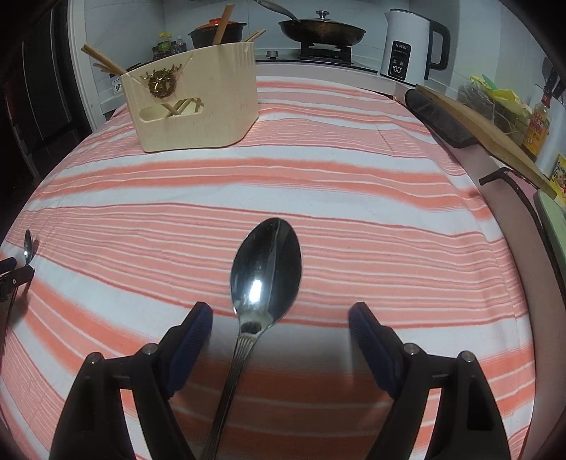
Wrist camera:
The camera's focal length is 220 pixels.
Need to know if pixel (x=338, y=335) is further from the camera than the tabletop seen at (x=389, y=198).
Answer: no
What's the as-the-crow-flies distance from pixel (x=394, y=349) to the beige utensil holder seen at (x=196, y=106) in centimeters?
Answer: Roughly 27.2 centimetres in a straight line.
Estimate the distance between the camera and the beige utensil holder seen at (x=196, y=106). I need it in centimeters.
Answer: Close to 19.5 centimetres.
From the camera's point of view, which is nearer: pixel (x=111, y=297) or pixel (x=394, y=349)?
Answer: Pixel (x=394, y=349) is the nearer one.
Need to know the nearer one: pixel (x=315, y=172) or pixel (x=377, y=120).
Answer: Should be pixel (x=315, y=172).
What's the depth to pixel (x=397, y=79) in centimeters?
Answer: I'd say 39.0 centimetres.
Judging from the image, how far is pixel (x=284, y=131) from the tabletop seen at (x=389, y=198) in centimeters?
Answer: I get 15.9 centimetres.
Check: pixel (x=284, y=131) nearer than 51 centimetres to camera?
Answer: yes
